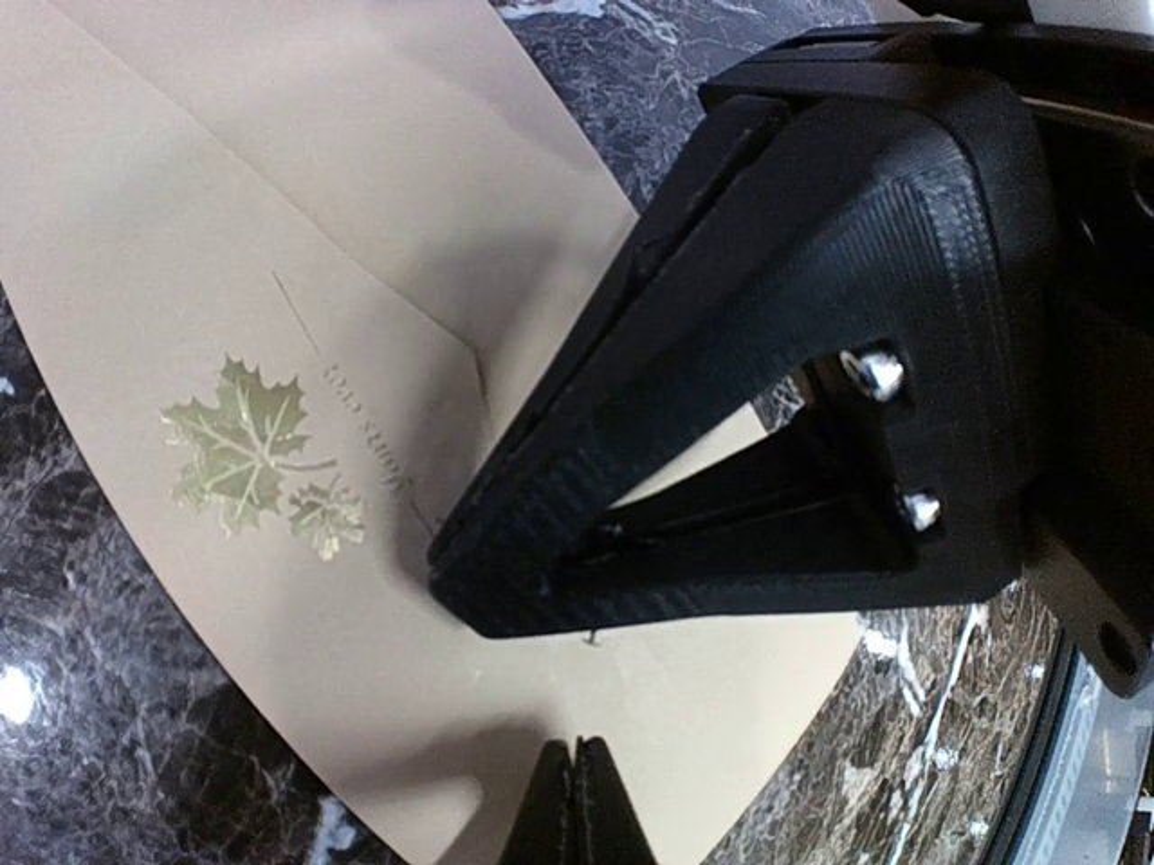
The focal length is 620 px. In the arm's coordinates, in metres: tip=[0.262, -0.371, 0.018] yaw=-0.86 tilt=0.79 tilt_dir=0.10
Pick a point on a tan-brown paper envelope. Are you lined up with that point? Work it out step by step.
Tan-brown paper envelope: pixel (163, 271)
Spot straight below the gripper: (559, 754)
Gap right in the image ≈ -0.069 m
Gap up in the image ≈ 0.075 m
Image right, in the arm's axes = (cos(yaw), sin(yaw)) = (cos(-0.86), sin(-0.86)) = (0.652, -0.758)
Image up, in the arm's axes = (-sin(yaw), cos(yaw)) = (0.758, 0.652)
Move = gap right · image right + gap up · image up = -0.069 · (0.652, -0.758) + 0.075 · (0.758, 0.652) = (0.012, 0.101) m
Goal = tip + move = (0.262, -0.371) + (0.012, 0.101) = (0.274, -0.270) m
Distance to move = √(0.012² + 0.101²) = 0.102 m
Lined up (within 0.02 m)? 0.102 ≥ 0.02, so no
